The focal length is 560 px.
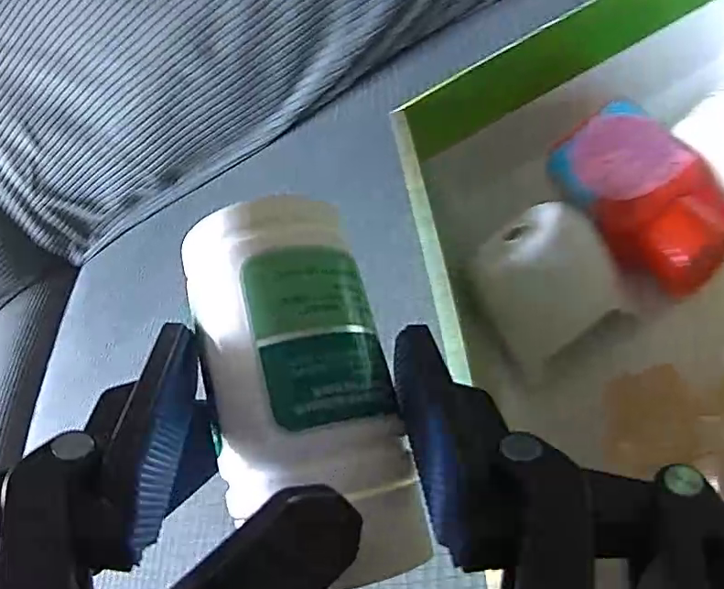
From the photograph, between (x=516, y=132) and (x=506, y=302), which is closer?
(x=506, y=302)

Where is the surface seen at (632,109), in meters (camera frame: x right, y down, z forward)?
(0.114, -0.071, 0.205)

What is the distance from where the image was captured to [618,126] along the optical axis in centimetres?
20.5

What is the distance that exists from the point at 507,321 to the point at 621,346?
51 mm

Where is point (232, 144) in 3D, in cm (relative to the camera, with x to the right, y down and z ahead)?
(-10.7, -12.3, 44.5)

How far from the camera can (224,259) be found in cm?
11.0

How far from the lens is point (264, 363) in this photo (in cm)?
10.2

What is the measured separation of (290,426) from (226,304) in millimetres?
27

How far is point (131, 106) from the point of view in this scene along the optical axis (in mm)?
403

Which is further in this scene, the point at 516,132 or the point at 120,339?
the point at 120,339

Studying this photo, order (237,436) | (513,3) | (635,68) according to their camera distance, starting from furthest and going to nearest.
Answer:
(513,3) → (635,68) → (237,436)

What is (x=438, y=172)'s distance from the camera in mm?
262

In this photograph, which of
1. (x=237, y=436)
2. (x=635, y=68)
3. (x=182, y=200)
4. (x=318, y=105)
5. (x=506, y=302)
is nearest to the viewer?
(x=237, y=436)

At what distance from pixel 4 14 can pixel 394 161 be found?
34.5 cm

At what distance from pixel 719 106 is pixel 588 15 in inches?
2.76

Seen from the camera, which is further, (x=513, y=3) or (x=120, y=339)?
(x=120, y=339)

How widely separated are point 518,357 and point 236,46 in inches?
11.46

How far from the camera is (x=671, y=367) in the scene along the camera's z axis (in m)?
0.177

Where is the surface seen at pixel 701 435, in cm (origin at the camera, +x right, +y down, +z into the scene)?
(10.1, 4.6, 14.2)

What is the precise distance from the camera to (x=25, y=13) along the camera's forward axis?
0.349 meters

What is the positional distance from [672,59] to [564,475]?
0.734 ft

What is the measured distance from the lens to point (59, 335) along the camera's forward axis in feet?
1.721

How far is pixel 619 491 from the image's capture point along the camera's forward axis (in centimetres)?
8.0
